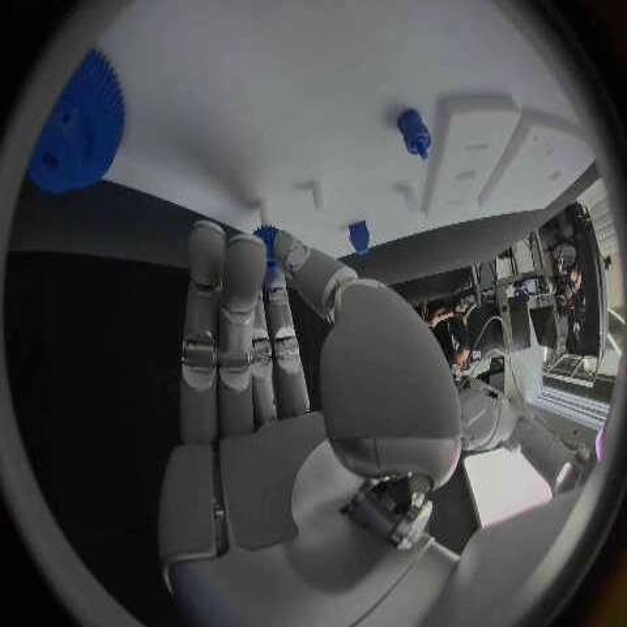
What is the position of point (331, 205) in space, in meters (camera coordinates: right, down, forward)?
(0.019, -0.072, 0.135)

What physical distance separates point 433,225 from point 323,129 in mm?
179

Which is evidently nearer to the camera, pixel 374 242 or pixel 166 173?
pixel 166 173

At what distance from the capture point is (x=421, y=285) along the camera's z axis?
1128mm

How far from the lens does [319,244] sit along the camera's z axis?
0.21m

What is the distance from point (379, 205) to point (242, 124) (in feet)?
0.41

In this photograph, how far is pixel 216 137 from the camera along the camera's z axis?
63 mm

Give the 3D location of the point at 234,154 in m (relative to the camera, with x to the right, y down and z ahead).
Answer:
(-0.039, -0.068, 0.075)

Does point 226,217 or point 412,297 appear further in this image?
point 412,297

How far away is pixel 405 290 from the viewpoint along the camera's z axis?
120.2 centimetres

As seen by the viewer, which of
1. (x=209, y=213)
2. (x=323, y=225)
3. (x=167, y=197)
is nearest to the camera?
(x=167, y=197)

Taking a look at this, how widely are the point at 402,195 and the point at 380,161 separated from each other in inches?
1.89

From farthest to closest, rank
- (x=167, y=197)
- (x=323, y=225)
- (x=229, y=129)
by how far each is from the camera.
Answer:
(x=323, y=225), (x=167, y=197), (x=229, y=129)

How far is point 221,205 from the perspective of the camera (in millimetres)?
111

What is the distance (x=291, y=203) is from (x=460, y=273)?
4.403 feet

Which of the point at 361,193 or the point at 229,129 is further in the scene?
the point at 361,193

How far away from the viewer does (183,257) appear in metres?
0.18

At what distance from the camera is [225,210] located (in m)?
0.12

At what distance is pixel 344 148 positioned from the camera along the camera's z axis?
83mm

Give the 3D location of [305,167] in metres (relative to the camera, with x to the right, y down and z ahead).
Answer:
(-0.002, -0.071, 0.094)

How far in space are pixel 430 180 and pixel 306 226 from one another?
114 millimetres

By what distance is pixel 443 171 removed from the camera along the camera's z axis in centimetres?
8.6

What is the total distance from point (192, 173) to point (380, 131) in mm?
106
